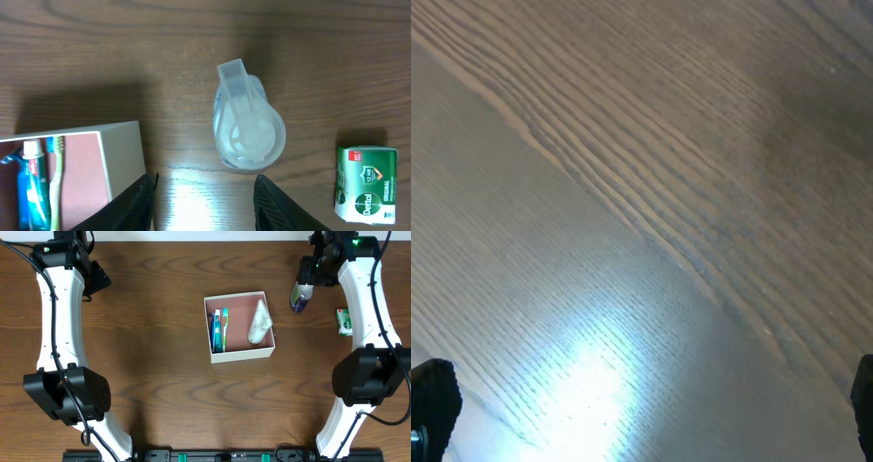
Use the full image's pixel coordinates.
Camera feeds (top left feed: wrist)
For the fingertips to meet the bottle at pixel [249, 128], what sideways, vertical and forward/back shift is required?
Go 0.022 meters to the right, 0.022 meters up and 0.018 meters forward.
